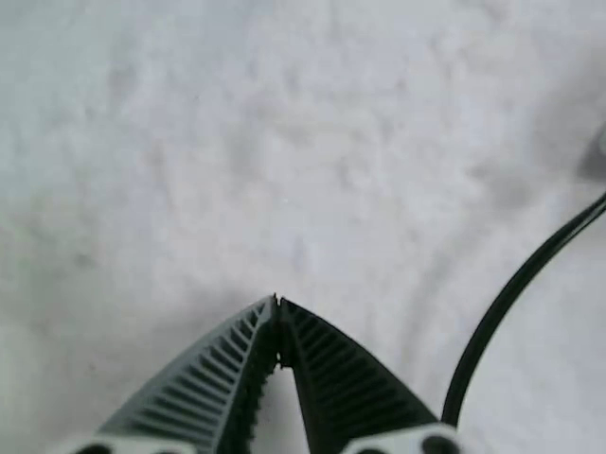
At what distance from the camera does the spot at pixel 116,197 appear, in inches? 5.6 inches.
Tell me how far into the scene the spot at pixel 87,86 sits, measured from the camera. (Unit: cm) 14.9 centimeters.
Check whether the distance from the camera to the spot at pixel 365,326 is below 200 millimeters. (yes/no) Yes.
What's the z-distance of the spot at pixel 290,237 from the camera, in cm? 13.3 centimeters.
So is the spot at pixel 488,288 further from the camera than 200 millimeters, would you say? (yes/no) No.
